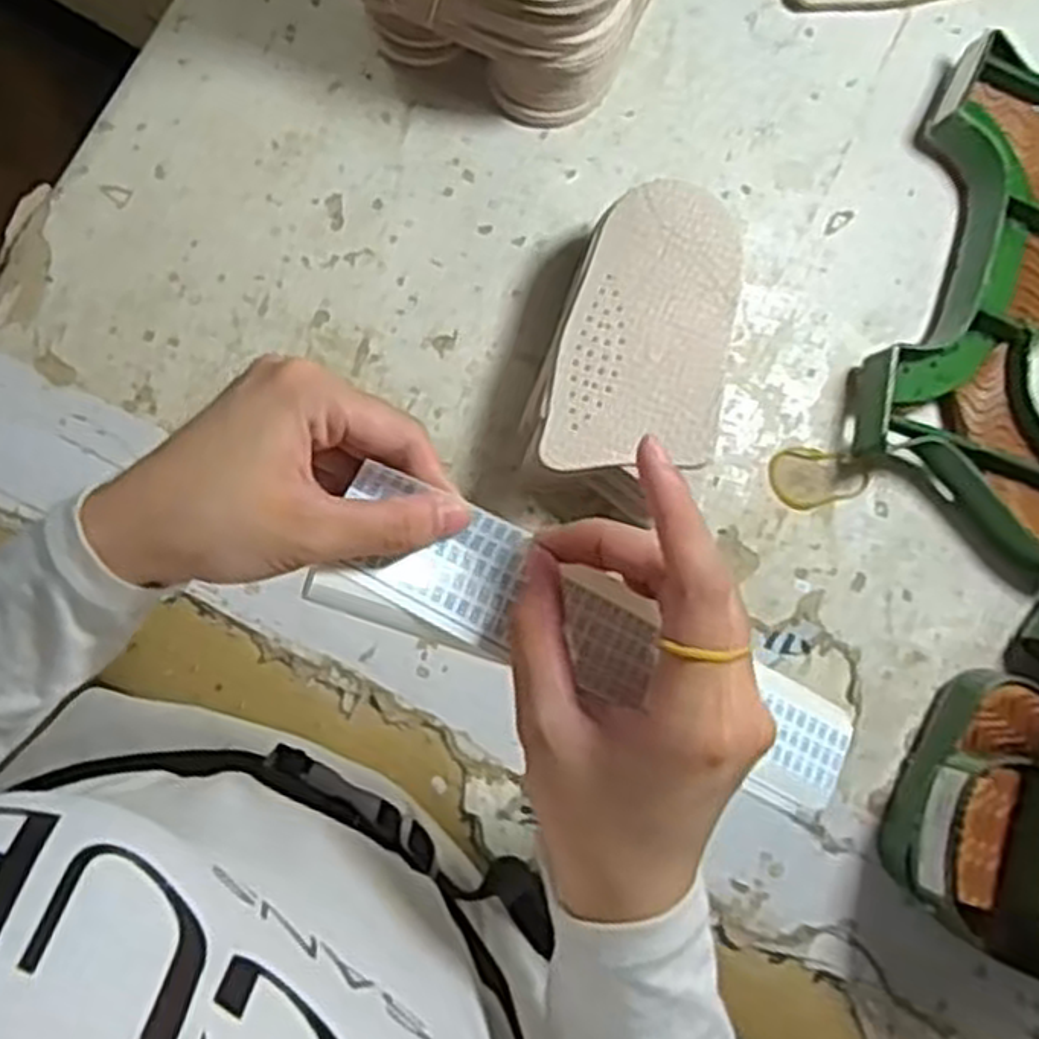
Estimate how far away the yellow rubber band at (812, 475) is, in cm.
52.4
